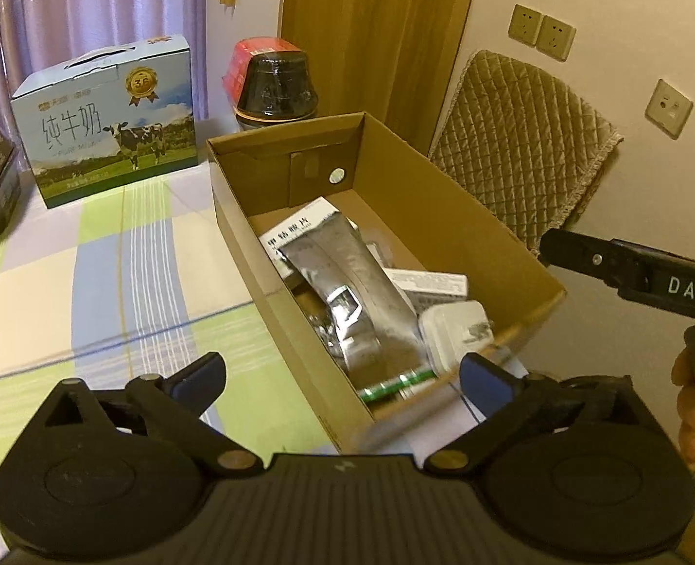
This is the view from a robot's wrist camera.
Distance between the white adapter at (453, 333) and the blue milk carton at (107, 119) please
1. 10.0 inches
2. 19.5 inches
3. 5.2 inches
2
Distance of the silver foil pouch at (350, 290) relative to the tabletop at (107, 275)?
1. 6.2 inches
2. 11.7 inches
2
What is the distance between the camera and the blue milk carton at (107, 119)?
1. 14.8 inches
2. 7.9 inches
1
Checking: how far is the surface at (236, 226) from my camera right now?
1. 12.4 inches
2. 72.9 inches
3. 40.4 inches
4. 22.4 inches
1
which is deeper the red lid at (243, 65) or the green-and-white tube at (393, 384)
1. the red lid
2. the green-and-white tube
1
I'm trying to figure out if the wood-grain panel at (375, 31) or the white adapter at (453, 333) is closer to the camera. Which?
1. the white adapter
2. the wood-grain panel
1
